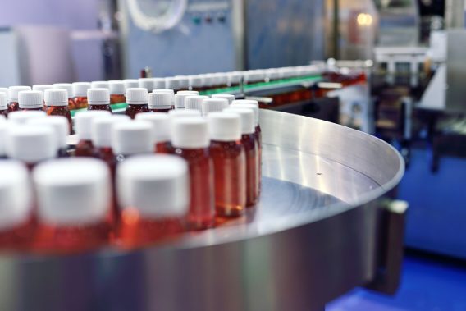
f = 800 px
> Along the viewing direction, how far away is the red liquid in bottle located at (229, 177)?
A: 170 cm B: 264 cm C: 109 cm D: 70 cm
D
> How far does the camera sit from the plastic bottle located at (198, 168)?
A: 65 cm B: 152 cm C: 99 cm D: 231 cm
A
